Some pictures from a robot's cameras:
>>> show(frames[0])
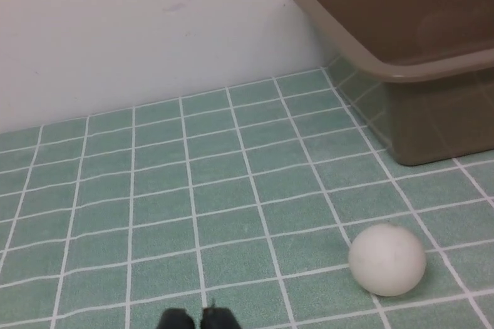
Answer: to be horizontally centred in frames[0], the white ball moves left.
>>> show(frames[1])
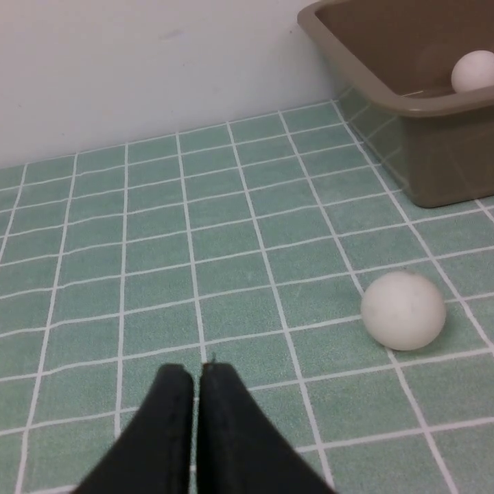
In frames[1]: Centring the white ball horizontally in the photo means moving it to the left.
